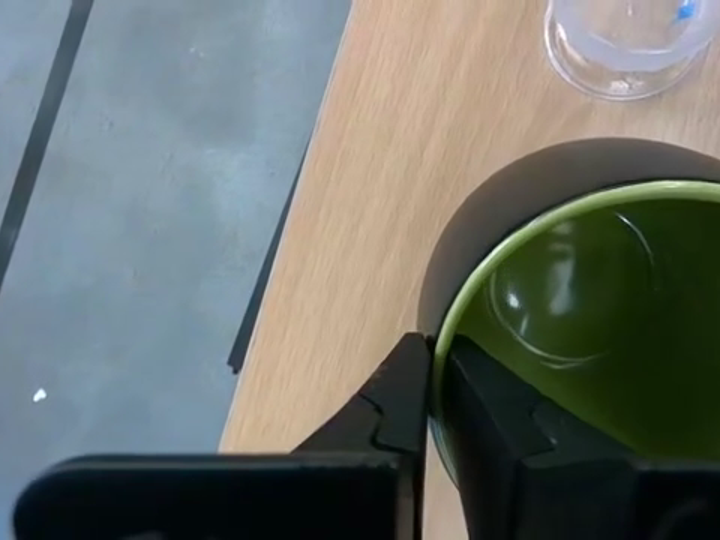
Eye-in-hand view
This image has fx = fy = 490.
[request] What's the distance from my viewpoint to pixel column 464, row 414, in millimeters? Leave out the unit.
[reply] 80
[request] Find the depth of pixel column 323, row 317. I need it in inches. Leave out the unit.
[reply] 11.5
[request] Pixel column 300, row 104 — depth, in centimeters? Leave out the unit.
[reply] 116.6
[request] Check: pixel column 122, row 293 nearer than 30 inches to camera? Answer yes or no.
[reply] no
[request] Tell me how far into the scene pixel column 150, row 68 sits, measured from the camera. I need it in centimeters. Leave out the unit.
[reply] 126.8
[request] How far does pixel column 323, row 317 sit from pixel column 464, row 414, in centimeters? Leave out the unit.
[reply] 21.6
